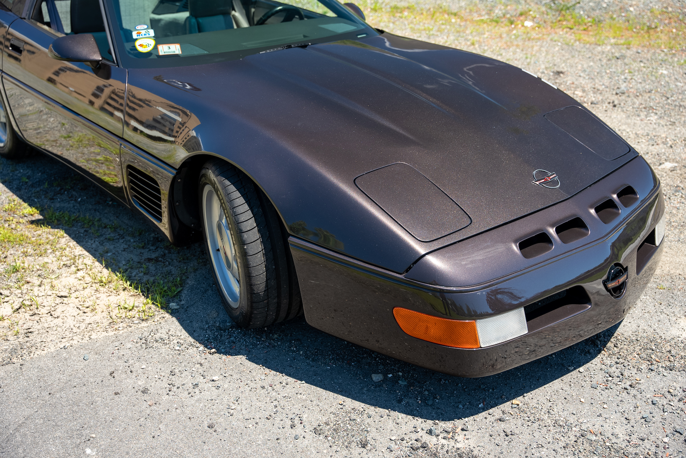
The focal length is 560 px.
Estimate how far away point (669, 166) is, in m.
3.859
